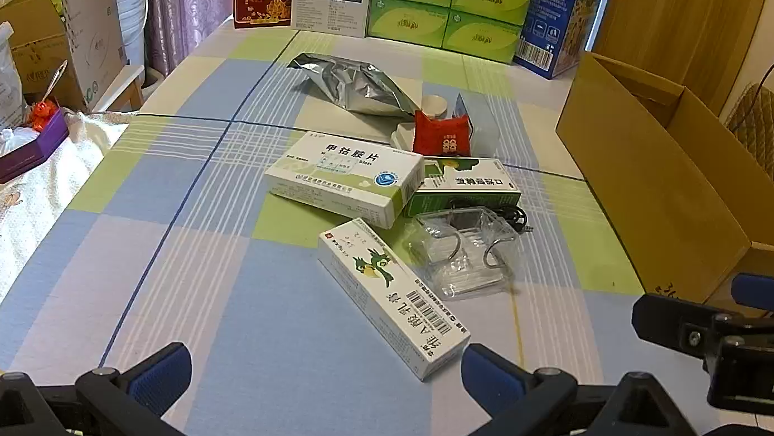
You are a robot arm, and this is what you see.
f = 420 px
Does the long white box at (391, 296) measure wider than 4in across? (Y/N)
N
